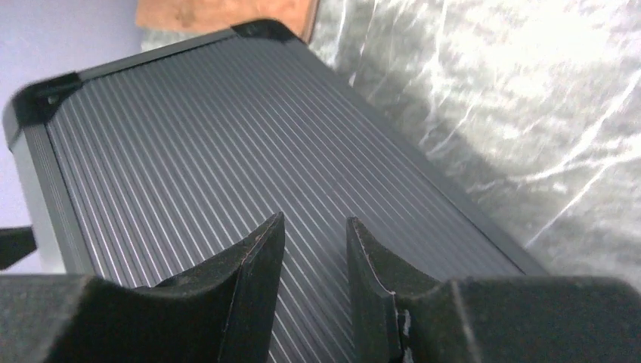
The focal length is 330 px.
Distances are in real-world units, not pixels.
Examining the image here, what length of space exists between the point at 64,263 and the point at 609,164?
1.056 ft

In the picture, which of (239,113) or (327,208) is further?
(239,113)

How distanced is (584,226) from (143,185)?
0.931 feet

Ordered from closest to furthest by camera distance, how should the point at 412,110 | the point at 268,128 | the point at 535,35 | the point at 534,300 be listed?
the point at 534,300 → the point at 268,128 → the point at 535,35 → the point at 412,110

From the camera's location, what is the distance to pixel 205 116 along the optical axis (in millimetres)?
213

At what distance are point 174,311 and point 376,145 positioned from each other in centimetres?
18.4

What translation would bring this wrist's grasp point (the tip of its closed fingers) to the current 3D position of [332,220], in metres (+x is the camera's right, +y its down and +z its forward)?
(0.009, 0.004, 0.034)

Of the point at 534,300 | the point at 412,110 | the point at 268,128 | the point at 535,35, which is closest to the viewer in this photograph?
the point at 534,300

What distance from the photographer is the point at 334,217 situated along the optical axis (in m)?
0.185

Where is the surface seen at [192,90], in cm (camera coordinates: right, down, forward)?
(-9.2, -6.2, 22.4)

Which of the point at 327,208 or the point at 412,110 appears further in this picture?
the point at 412,110

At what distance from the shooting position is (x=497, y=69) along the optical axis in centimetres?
25.4

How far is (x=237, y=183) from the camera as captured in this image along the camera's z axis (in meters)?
0.190

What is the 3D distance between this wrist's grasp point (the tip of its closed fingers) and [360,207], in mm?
49

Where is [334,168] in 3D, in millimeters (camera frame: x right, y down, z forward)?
(5, -7, 204)

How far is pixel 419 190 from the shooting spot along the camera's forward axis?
7.96 inches

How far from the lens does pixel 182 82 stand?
0.227 meters

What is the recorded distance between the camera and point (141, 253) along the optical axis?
0.161m

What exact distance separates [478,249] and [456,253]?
0.047 ft

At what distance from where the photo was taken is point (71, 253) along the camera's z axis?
15.8cm

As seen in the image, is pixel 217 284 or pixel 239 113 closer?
pixel 217 284

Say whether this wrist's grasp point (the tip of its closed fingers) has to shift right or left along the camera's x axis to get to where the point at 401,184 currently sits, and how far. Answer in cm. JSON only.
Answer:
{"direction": "right", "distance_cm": 5.2}

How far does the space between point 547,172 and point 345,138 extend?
0.150 metres

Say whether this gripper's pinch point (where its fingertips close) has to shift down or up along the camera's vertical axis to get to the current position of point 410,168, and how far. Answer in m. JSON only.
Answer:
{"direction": "up", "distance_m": 0.026}

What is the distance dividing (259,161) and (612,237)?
0.235m

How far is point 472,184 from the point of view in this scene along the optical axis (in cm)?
26.6

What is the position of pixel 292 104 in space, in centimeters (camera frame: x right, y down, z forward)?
(-2.4, -5.2, 22.8)
